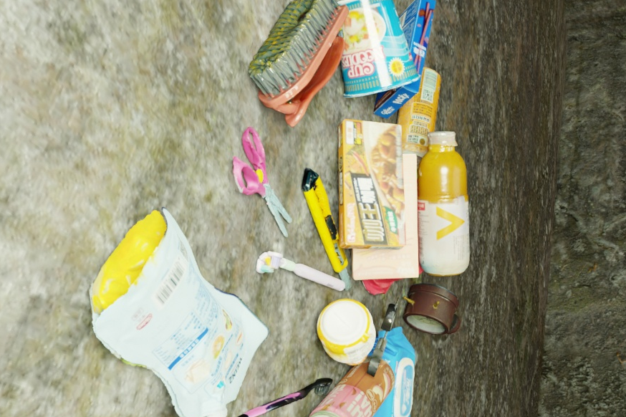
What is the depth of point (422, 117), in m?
0.95
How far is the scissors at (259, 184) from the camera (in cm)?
64.0
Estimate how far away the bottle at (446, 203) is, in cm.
87.3
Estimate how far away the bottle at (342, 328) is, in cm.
76.5
